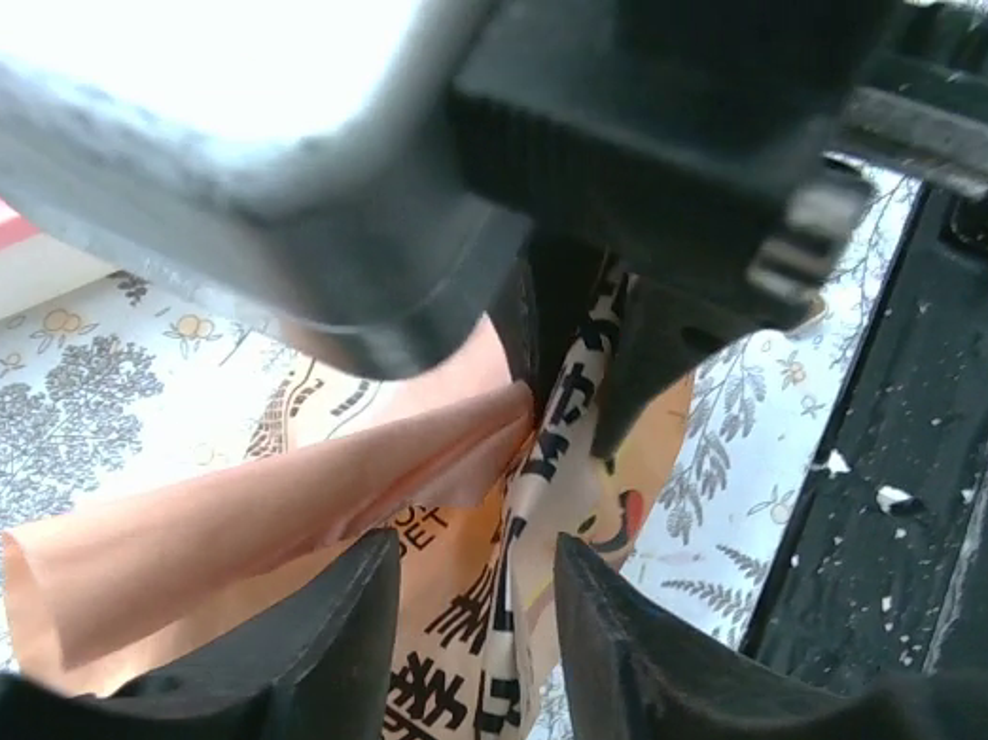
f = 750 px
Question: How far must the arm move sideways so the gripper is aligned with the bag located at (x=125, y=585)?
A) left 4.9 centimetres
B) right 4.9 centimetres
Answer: A)

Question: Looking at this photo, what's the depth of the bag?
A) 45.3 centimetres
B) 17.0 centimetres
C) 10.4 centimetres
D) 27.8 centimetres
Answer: C)

